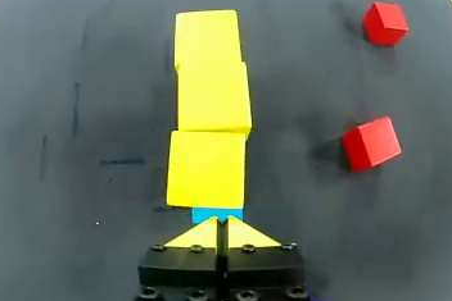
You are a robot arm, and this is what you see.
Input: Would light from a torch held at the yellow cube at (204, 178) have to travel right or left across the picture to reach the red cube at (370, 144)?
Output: right
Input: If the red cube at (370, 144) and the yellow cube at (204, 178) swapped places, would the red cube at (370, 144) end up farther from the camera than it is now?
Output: no
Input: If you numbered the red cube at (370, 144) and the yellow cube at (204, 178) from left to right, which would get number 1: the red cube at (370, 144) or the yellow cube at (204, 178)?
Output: the yellow cube
